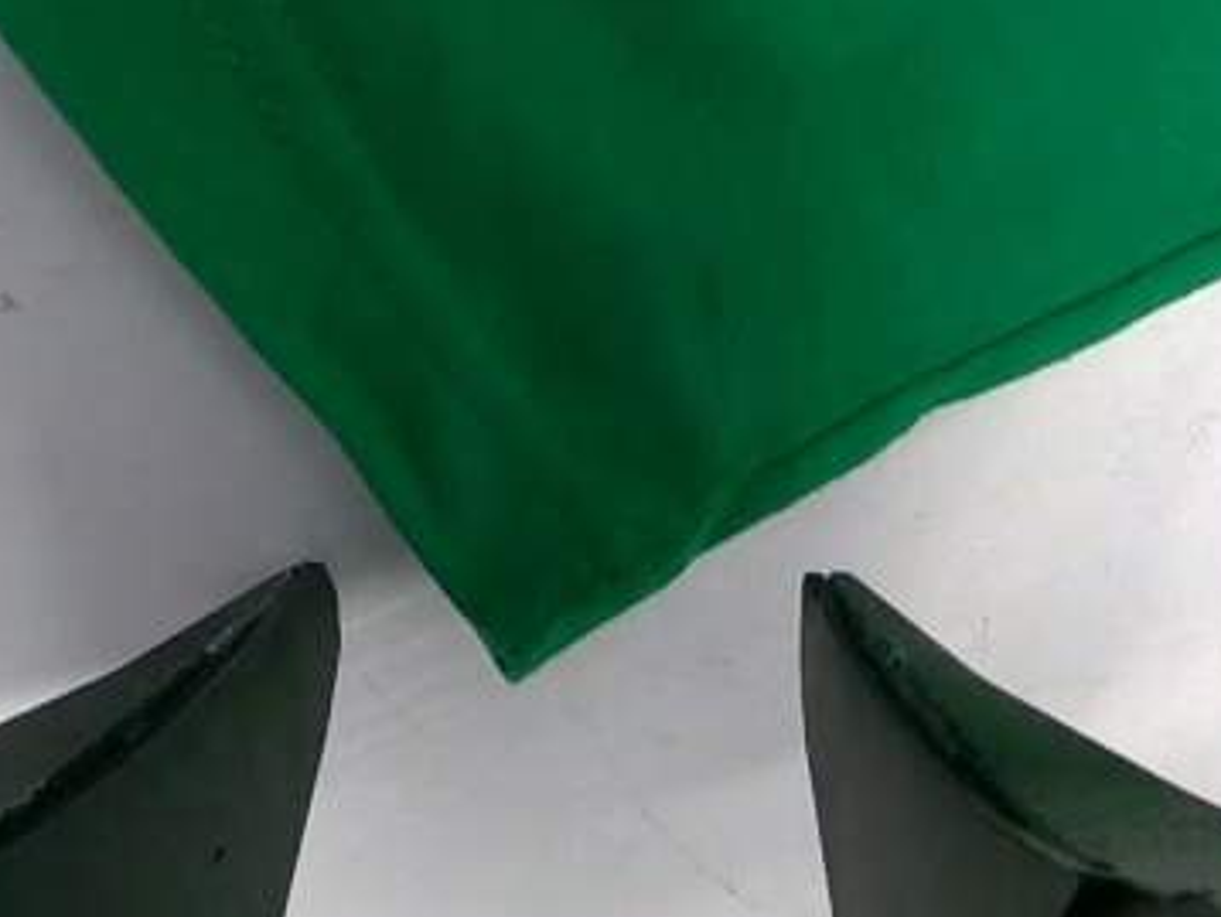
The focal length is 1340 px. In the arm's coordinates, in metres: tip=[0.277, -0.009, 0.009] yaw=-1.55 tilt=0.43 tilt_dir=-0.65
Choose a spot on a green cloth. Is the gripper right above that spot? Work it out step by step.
Green cloth: at (670, 42)
Going straight down, the gripper lands at: (548, 573)
Error right in the image ≈ 0.013 m
Error up in the image ≈ 0.060 m
Image right, in the arm's axes = (cos(yaw), sin(yaw)) = (cos(-1.55), sin(-1.55)) = (0.021, -1.000)
Image up, in the arm's axes = (-sin(yaw), cos(yaw)) = (1.000, 0.021)
Move = error right · image right + error up · image up = 0.013 · (0.021, -1.000) + 0.060 · (1.000, 0.021) = (0.060, -0.012) m
Target = tip + move = (0.277, -0.009) + (0.060, -0.012) = (0.337, -0.021) m
Distance to move = √(0.060² + (-0.012)²) = 0.061 m
Lined up (within 0.02 m)? 0.061 ≥ 0.02, so no
